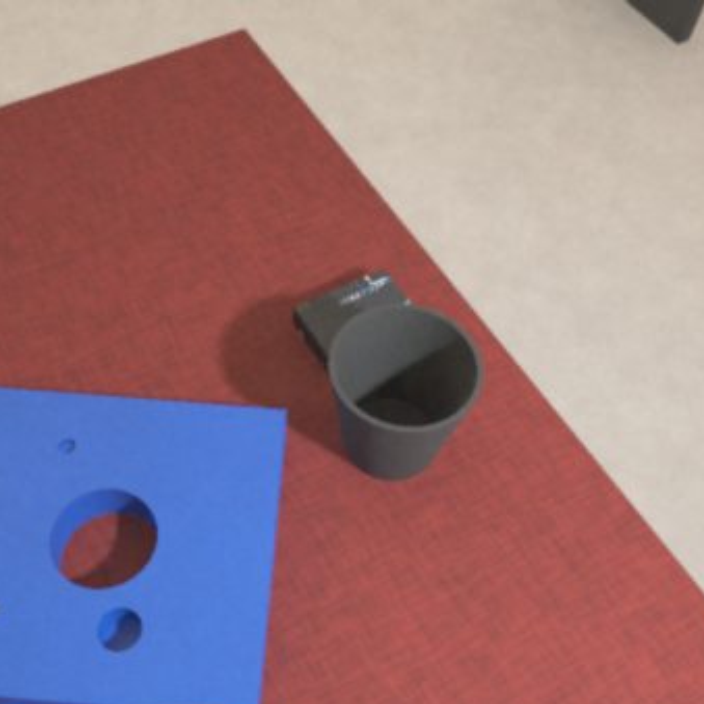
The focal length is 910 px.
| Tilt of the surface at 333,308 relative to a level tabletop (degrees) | 0° |
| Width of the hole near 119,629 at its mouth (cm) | 2.1 centimetres |
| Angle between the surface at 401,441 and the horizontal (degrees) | 82° |
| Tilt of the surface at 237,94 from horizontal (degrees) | 0° |
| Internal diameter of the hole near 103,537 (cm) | 5.4 centimetres |
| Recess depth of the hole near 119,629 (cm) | 1.7 centimetres |
